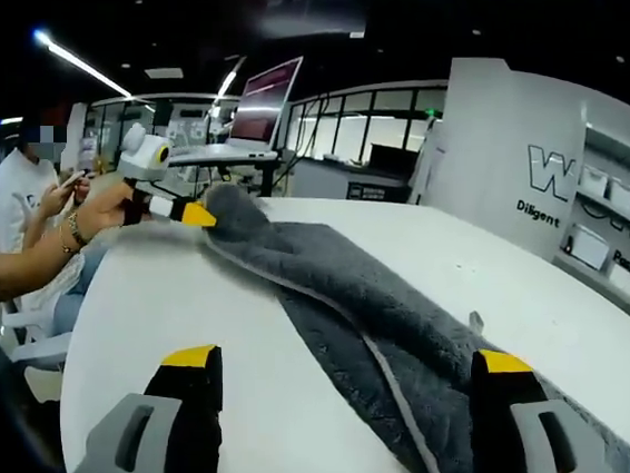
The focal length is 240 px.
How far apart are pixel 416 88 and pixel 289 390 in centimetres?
438.7

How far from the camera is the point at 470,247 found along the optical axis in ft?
1.763

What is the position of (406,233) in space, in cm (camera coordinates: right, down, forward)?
(22.6, -0.9, 55.3)

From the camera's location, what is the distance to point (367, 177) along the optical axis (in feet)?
7.886

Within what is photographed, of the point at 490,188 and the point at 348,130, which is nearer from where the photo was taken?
the point at 490,188

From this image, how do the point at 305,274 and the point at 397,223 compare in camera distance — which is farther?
the point at 397,223

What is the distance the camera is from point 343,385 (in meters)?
0.150

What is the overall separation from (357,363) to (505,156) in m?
2.741

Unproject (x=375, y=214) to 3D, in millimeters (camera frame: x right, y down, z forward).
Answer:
(180, -67, 687)

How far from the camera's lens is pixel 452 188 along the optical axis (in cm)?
236.2

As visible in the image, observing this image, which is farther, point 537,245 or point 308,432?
point 537,245

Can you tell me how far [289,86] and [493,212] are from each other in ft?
8.314

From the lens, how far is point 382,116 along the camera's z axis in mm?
4000

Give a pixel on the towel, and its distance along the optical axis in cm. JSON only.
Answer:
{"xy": [351, 291], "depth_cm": 22.1}

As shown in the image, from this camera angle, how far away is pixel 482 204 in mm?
2112

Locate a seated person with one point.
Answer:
(22, 190)

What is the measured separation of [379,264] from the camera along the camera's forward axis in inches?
13.96

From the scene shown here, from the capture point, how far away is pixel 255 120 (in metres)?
0.562

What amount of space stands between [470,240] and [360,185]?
186.6 cm
